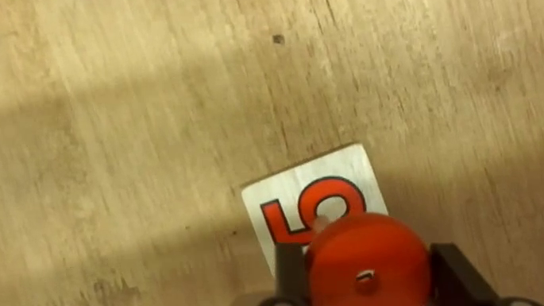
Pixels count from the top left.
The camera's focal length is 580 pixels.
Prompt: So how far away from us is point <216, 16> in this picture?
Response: It's 243 millimeters away.

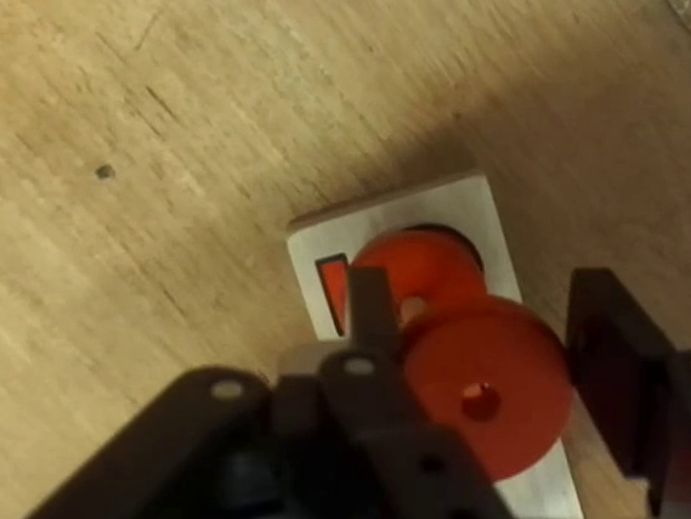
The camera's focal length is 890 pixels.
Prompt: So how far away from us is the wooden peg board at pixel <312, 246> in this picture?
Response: It's 228 millimeters away.

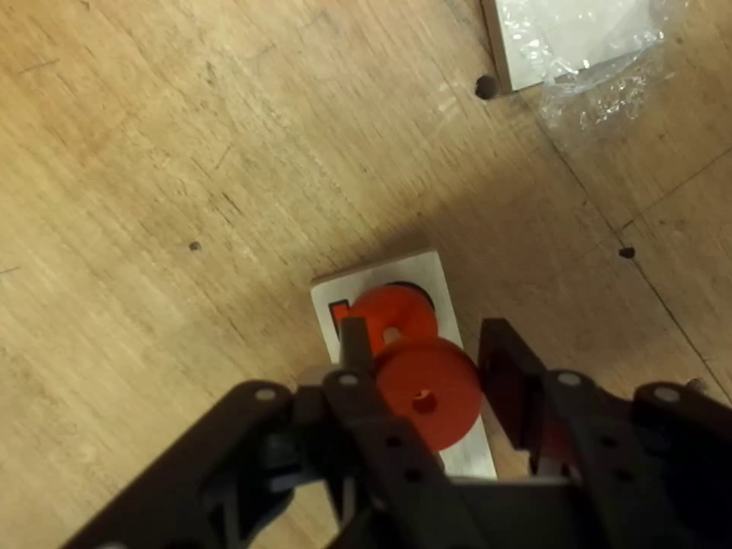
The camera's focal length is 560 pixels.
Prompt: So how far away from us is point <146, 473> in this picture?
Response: It's 92 millimeters away.

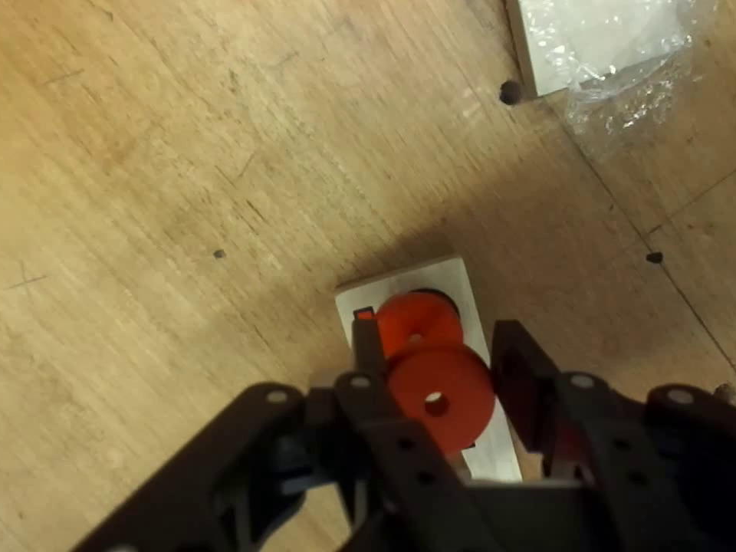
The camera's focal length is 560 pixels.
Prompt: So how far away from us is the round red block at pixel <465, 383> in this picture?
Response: It's 160 millimeters away.

